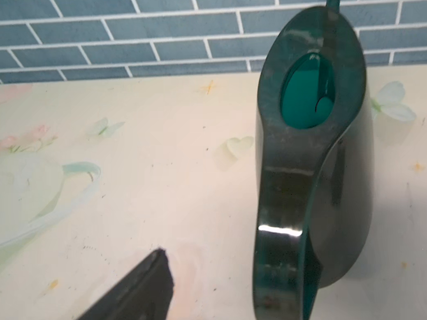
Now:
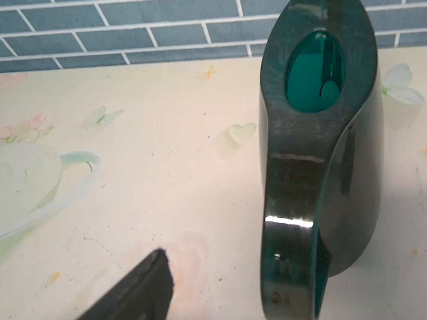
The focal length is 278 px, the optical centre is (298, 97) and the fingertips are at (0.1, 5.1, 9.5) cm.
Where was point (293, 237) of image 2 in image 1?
[283, 245]
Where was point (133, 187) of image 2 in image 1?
[132, 198]
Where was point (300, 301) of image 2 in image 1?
[290, 305]
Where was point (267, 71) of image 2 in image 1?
[263, 91]
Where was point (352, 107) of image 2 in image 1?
[342, 124]
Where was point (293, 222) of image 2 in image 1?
[283, 231]
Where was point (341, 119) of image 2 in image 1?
[330, 135]
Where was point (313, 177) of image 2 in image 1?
[302, 189]
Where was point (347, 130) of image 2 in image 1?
[336, 145]
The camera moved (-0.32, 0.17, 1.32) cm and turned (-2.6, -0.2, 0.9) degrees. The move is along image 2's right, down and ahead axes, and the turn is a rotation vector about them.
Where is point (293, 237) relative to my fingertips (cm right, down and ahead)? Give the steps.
Same point in image 1: (283, 245)
Lens distortion: small, but non-square pixels can throw off triangulation
Depth ≈ 11.2 cm
Right of the camera ≈ -0.2 cm
Down from the camera ≈ 5.2 cm
From the fingertips = (right, down, depth) − fingertips = (-0.2, 5.2, 11.2) − (0.1, 5.1, 9.5) = (-0.3, 0.1, 1.7) cm
Would closing now pinch that exact spot? maybe
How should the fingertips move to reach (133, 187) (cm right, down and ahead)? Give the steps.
Same point in image 1: (132, 198)
Lens distortion: small
With the camera's turn undone = (132, 198) rotated by (2.6, 0.2, -0.9) degrees = (137, 186)
Parallax in x = 137 − 133 = 4 px, too small to triangulate
Depth ≈ 29.0 cm
Right of the camera ≈ -17.3 cm
Down from the camera ≈ 8.8 cm
From the fingertips = (right, down, depth) − fingertips = (-17.3, 8.8, 29.0) − (0.1, 5.1, 9.5) = (-17.4, 3.7, 19.5) cm
Would closing now pinch that exact spot? no
